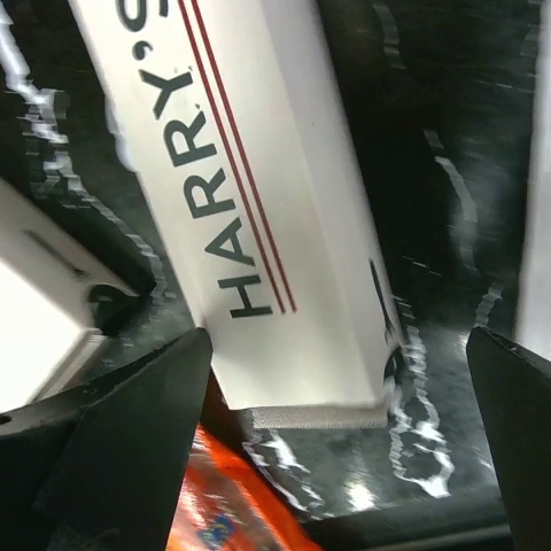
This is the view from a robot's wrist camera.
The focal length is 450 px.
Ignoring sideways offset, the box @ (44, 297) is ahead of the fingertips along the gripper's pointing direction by 12 millimeters.
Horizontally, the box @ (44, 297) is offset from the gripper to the left.
